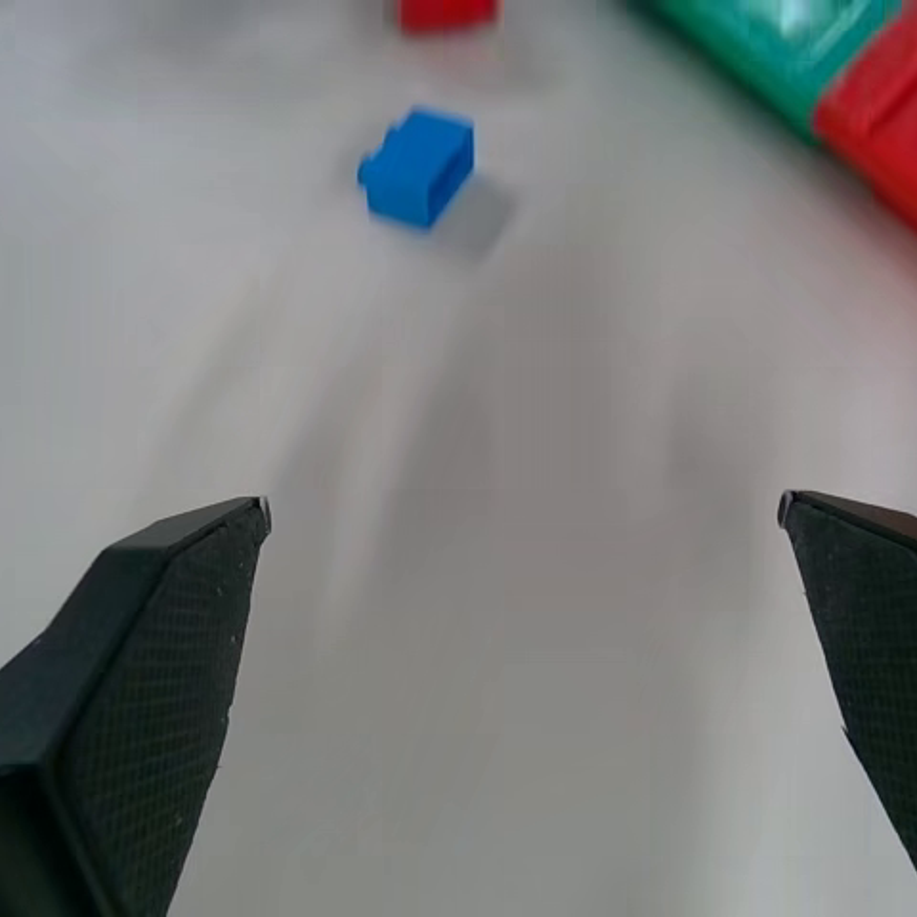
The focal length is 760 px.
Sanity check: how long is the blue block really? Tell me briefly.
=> The overall length of the blue block works out to 34 mm.
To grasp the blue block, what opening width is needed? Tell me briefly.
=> To fit around the blue block, the fingers should spread 24 mm.
